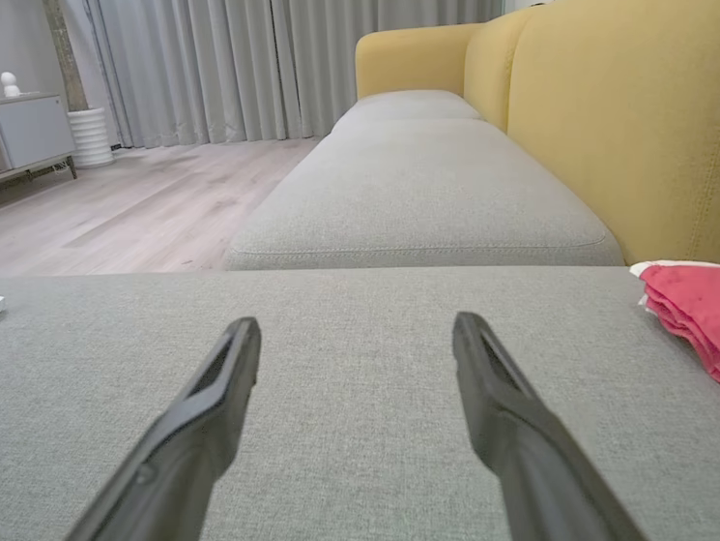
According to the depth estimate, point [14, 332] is 38.3 centimetres from the camera.
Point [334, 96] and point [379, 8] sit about 65.2 centimetres from each other.
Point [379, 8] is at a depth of 337.1 centimetres.
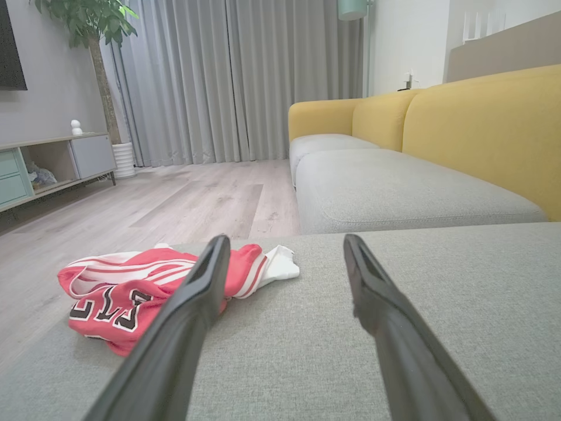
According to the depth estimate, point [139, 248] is 138.3 centimetres from the camera.
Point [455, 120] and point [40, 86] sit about 301.2 centimetres from each other.
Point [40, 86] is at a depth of 234.8 centimetres.
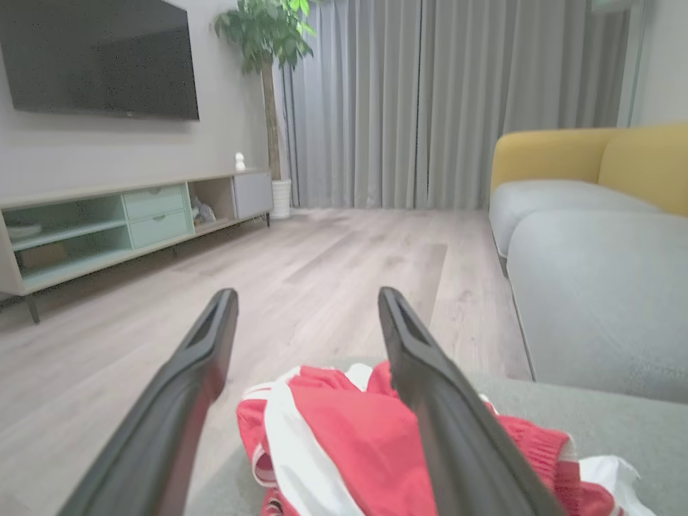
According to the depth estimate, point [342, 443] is 17.5 centimetres from the camera.
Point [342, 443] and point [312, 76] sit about 394.6 centimetres from each other.
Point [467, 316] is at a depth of 134.2 centimetres.
